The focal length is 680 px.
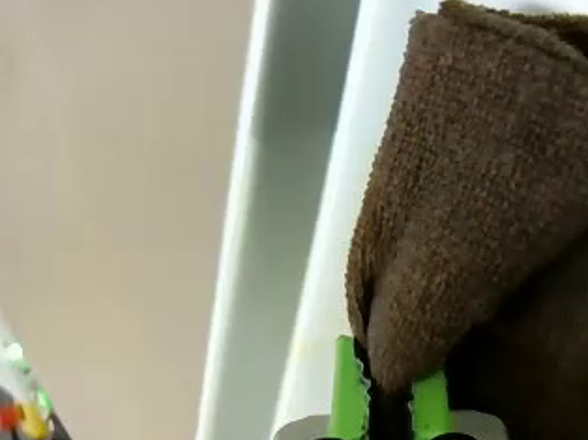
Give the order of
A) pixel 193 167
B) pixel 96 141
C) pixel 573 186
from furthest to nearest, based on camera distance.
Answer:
pixel 96 141 → pixel 193 167 → pixel 573 186

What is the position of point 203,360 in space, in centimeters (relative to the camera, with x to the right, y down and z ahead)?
(-3.9, 6.1, 29.2)

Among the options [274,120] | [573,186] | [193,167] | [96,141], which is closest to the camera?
[573,186]

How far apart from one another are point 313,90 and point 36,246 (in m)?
0.320

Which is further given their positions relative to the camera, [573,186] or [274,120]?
[274,120]

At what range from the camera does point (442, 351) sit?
12.5 centimetres

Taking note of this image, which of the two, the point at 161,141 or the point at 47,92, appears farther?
the point at 47,92

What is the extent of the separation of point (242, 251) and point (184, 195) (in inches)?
2.90

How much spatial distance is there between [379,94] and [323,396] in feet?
0.343

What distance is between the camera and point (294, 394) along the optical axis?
241mm

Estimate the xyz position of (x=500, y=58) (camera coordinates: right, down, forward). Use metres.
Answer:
(0.037, -0.028, 0.115)

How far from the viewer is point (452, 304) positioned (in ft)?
0.398

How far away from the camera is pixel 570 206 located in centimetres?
11.4

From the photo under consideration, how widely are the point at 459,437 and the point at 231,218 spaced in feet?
0.389

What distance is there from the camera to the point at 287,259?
0.218 m

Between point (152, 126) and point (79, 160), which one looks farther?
point (79, 160)

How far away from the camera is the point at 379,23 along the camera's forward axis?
0.179 meters

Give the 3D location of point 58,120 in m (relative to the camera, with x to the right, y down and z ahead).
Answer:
(-0.135, -0.056, 0.374)

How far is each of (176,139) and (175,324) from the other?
0.285 feet

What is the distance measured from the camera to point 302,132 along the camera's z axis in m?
0.197

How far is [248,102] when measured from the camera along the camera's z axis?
0.190 m

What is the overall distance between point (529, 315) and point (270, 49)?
0.324ft

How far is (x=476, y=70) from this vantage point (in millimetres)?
118
